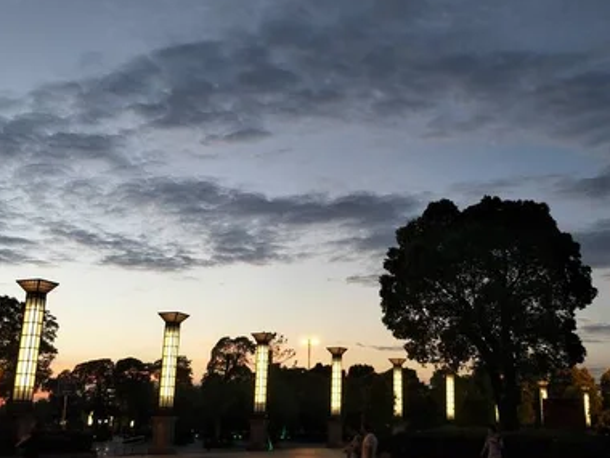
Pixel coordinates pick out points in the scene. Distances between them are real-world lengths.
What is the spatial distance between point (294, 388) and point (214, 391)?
9309mm

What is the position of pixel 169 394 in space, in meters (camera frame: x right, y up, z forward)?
(-7.32, -9.02, 43.01)

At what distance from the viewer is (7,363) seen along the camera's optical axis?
64.0 meters

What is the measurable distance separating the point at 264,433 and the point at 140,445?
14490 mm

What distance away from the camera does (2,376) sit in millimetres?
66078

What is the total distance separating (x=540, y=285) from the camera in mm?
38445

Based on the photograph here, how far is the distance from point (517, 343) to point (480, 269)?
13.7 ft

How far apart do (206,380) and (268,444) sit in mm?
30851

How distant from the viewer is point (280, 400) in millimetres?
73840

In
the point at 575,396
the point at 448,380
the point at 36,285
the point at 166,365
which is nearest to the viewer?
the point at 36,285

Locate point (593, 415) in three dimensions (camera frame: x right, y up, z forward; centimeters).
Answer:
(2814, -1823, 7322)

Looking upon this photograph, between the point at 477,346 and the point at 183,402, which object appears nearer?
the point at 477,346

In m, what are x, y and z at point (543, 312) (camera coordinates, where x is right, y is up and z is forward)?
(12.17, -4.28, 38.25)

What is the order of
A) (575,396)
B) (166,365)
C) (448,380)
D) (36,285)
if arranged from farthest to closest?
(575,396) → (448,380) → (166,365) → (36,285)

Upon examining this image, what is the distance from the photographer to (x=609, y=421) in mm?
66736

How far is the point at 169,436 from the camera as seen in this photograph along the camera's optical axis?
140 ft

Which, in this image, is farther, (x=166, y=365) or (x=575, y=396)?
(x=575, y=396)

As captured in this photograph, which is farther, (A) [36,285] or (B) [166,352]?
(B) [166,352]

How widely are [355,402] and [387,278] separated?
39246 millimetres

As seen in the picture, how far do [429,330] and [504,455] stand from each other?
15363 mm

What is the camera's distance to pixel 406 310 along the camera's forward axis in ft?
137

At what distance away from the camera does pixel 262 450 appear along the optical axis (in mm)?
49325

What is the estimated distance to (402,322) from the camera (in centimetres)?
4210
